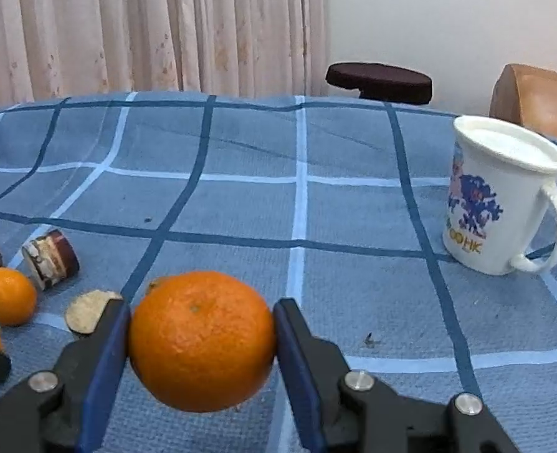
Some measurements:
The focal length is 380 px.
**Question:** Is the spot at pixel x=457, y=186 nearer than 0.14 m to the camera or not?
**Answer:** no

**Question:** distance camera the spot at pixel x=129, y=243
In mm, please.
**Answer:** Looks like 273 mm.

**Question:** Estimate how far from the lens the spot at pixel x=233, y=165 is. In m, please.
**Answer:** It's 0.382 m away.

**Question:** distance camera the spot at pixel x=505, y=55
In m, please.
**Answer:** 1.922 m, roughly.

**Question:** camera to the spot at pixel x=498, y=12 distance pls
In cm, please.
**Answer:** It's about 180.7 cm away.

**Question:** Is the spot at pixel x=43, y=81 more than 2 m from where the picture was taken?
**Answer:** no

